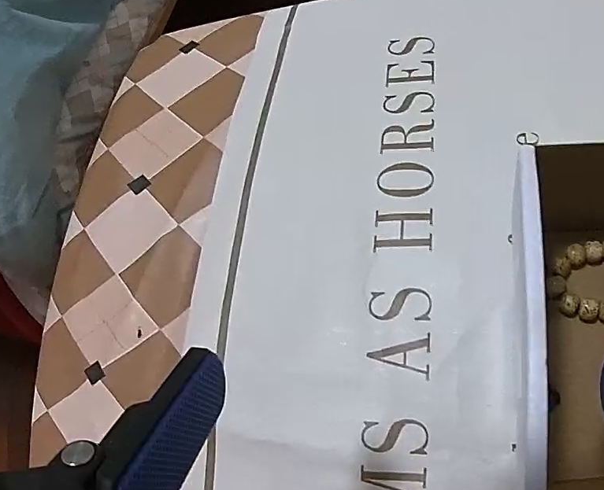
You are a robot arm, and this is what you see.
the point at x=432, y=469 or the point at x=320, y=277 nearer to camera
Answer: Going with the point at x=432, y=469.
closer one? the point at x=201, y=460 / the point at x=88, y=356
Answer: The point at x=201, y=460 sits closer.
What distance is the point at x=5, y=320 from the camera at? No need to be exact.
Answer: It's roughly 0.45 m from the lens.
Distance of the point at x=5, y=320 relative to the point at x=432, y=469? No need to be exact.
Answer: Estimated: 0.47 m.
